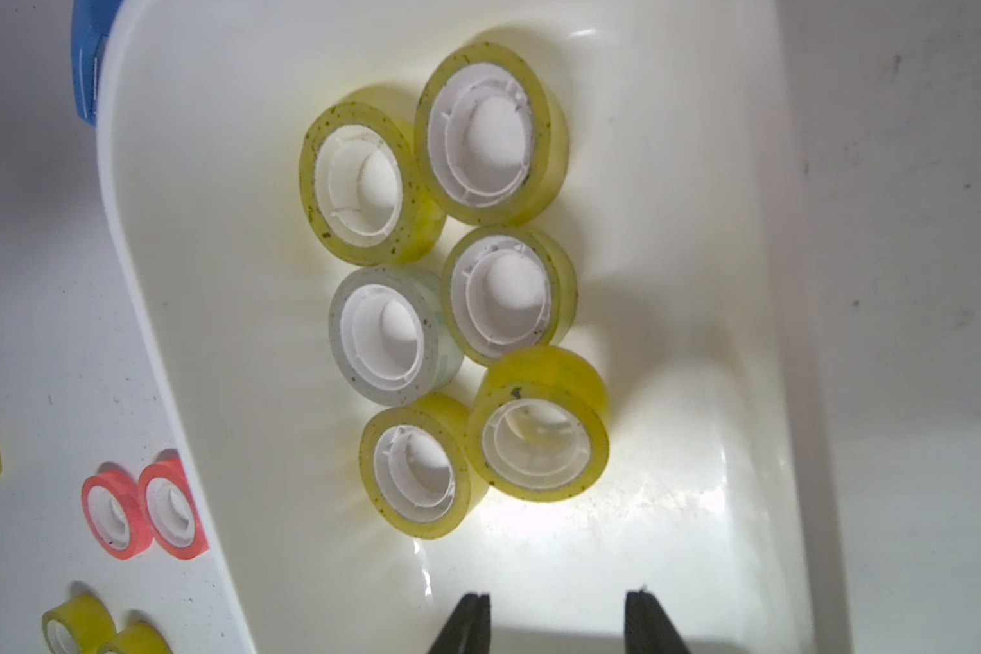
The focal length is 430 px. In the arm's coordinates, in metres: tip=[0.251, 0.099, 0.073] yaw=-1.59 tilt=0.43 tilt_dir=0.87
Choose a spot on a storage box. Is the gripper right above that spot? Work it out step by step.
Storage box: pixel (668, 555)
Going straight down, the gripper lands at: (613, 485)
Gap right in the image ≈ 0.019 m
Gap up in the image ≈ -0.022 m
Image right, in the arm's axes = (cos(yaw), sin(yaw)) = (cos(-1.59), sin(-1.59)) = (-0.019, -1.000)
Image up, in the arm's axes = (-sin(yaw), cos(yaw)) = (1.000, -0.019)
Move = gap right × image right + gap up × image up = 0.019 × (-0.019, -1.000) + (-0.022) × (1.000, -0.019) = (-0.022, -0.019) m
Goal = tip + move = (0.251, 0.099) + (-0.022, -0.019) = (0.229, 0.080) m
Length of the move = √((-0.022)² + (-0.019)²) = 0.029 m
Lined up (within 0.02 m)? 0.029 ≥ 0.02, so no
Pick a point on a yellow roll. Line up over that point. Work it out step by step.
Yellow roll: pixel (538, 440)
Going straight down, the gripper lands at: (613, 485)
Gap right in the image ≈ -0.024 m
Gap up in the image ≈ 0.017 m
Image right, in the arm's axes = (cos(yaw), sin(yaw)) = (cos(-1.59), sin(-1.59)) = (-0.019, -1.000)
Image up, in the arm's axes = (-sin(yaw), cos(yaw)) = (1.000, -0.019)
Move = gap right × image right + gap up × image up = -0.024 × (-0.019, -1.000) + 0.017 × (1.000, -0.019) = (0.017, 0.024) m
Goal = tip + move = (0.251, 0.099) + (0.017, 0.024) = (0.268, 0.123) m
Length of the move = √(0.017² + 0.024²) = 0.029 m
Lined up before moving (within 0.02 m)? 0.029 ≥ 0.02, so no
